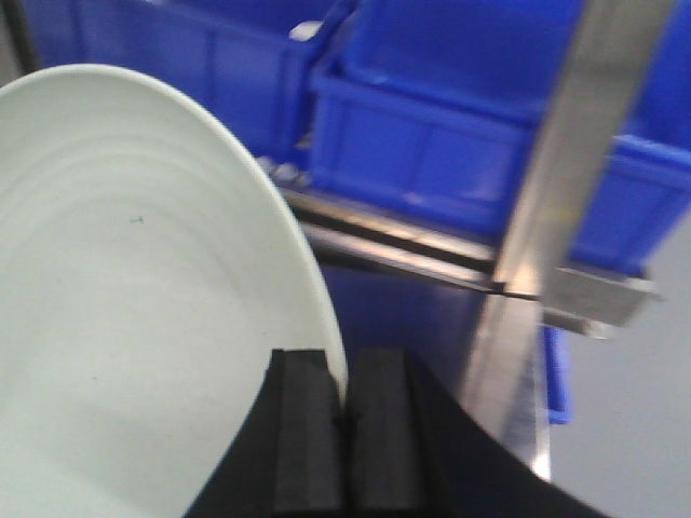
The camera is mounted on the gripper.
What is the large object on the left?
A white plate or shallow dish
Depth-wise, which is further back, the spot at column 622, row 425 or the spot at column 228, row 163?
spot at column 622, row 425
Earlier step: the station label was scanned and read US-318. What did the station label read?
US-318
Estimate how far from the lens the blue bins at column 454, row 140 is. Answer in mm. Just the number.
599
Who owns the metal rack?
I can't tell from the photo who owns it.
What's the range from the camera to the spot at column 617, row 53, in mm? Just the number.
435
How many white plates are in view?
One
Of the spot at column 222, row 59 and the spot at column 389, row 465, which has the smaller depth?
spot at column 389, row 465
